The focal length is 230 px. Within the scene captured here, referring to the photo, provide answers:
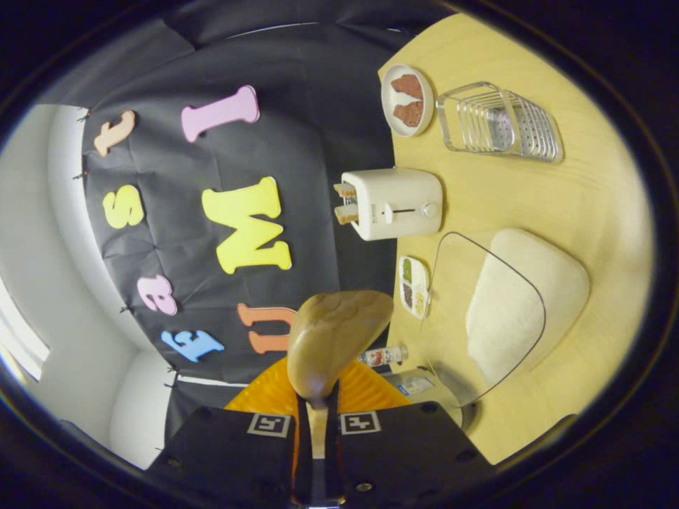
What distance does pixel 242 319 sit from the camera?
2.878 ft

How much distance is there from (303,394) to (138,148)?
1.067 metres

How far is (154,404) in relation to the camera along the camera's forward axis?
0.919 meters

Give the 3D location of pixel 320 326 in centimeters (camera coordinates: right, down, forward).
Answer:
(-0.6, 3.1, 8.1)

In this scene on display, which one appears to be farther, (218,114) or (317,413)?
(218,114)

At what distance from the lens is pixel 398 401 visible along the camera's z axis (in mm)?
76

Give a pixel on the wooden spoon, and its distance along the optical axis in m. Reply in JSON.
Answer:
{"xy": [337, 336], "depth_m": 0.081}

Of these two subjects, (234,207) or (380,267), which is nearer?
(234,207)

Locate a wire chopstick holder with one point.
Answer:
[499,121]

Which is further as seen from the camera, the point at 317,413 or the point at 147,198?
the point at 147,198

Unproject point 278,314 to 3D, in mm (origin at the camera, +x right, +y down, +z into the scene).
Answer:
(-247, 283, 881)

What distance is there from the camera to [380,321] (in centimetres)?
9.1

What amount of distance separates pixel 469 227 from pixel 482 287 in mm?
115

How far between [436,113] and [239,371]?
53.39 inches

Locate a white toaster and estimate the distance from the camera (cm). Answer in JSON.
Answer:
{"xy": [397, 203], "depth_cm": 37.2}

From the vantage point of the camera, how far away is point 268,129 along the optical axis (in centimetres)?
57.8

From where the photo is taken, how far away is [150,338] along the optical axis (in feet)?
2.859

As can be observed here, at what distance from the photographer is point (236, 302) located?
858mm

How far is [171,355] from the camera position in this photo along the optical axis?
2.975 ft

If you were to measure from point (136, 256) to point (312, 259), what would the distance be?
0.847m
